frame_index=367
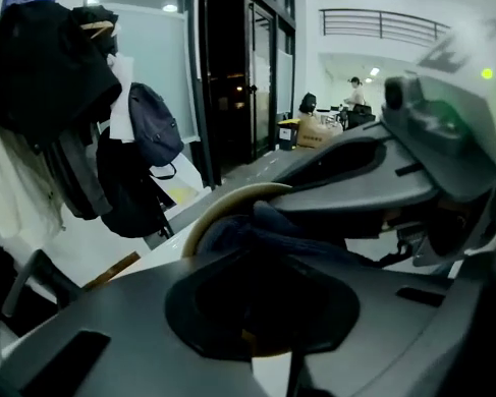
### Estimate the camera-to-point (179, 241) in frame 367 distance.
352 mm

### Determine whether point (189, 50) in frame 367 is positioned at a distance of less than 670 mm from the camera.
no

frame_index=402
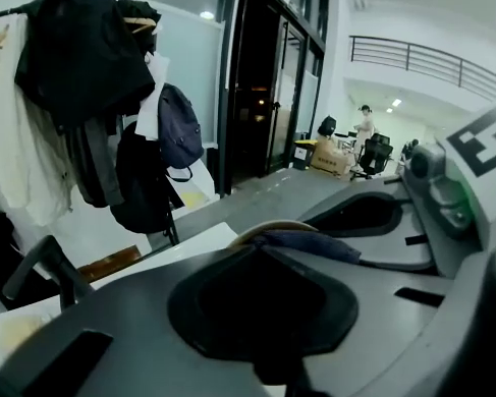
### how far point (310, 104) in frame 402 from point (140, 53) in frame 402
3186 mm

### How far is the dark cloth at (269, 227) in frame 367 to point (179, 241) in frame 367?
331 mm

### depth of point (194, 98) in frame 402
1141 mm

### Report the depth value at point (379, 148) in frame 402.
2054 mm

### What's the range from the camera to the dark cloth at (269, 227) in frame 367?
84 mm

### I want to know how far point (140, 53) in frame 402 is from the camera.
295 mm

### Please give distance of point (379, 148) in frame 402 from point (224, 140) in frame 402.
2588 mm

